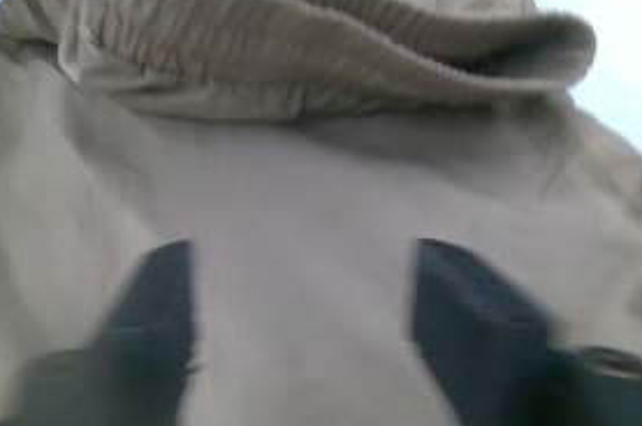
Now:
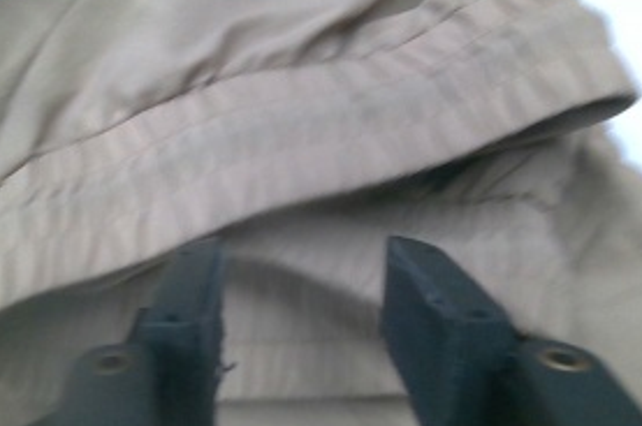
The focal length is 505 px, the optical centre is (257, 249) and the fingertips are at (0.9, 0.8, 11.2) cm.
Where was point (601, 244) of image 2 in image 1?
[561, 175]
